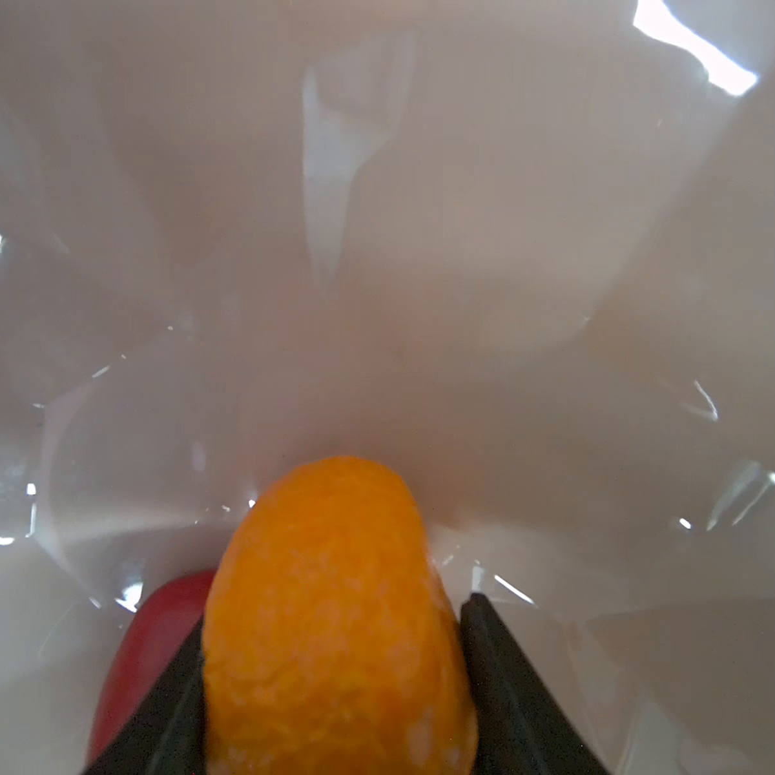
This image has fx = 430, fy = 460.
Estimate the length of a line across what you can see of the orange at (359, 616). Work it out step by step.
Real size ≈ 4.1 cm
Opposite edges: (204, 621), (453, 613)
Apparent size = √((453 − 204)² + (621 − 613)²) = 249 px
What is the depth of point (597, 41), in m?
0.050
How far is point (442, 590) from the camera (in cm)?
7.5
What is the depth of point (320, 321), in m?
0.076
